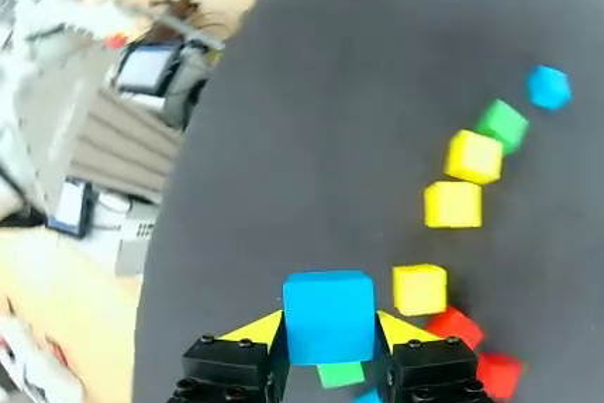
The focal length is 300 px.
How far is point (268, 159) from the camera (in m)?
0.231
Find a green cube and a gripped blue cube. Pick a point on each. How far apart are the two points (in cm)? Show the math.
Green cube: pixel (499, 124), depth ≈ 20.2 cm
Gripped blue cube: pixel (327, 305), depth ≈ 9.4 cm
Difference across the image ≈ 15.9 cm
Depth difference = 20.2 − 9.4 = 10.8 cm
Distance = √(difference across the image² + depth difference²) = √(15.9² + 10.8²) = 19.2 cm
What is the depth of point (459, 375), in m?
0.066
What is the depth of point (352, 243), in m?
0.223
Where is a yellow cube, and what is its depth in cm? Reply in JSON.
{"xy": [421, 283], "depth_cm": 18.9}
